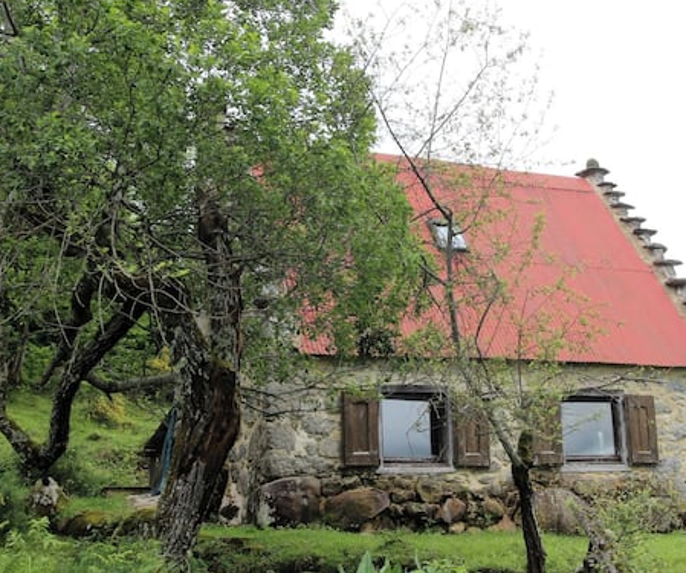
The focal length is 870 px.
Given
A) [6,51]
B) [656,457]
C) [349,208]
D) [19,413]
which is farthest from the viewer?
[19,413]

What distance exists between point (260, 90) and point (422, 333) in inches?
135

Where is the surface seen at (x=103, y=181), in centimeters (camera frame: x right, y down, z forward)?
(-207, -91, 730)

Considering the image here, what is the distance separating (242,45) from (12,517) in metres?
5.62

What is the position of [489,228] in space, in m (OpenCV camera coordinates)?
(2.22, -0.89, 13.41)

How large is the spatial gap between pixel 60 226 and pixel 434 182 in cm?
389

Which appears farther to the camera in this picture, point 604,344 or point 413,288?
point 604,344

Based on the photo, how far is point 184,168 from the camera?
23.9 ft

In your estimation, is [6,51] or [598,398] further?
[598,398]

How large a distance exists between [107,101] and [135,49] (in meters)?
0.60

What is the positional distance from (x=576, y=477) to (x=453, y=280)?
6515mm

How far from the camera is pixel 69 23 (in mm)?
6833

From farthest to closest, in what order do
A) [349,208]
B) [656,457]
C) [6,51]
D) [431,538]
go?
[656,457], [431,538], [349,208], [6,51]

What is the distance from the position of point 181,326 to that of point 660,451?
30.9 ft

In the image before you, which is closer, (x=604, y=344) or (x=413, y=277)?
(x=413, y=277)

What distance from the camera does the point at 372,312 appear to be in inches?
357

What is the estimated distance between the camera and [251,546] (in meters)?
10.4

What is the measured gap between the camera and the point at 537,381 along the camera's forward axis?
10.1 meters

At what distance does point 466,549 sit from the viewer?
446 inches

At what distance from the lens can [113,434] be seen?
60.2ft

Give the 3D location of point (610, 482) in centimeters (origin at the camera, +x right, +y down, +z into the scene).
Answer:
(411, 301, 1398)

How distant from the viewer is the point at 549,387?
8646mm

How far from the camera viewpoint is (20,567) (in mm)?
6707
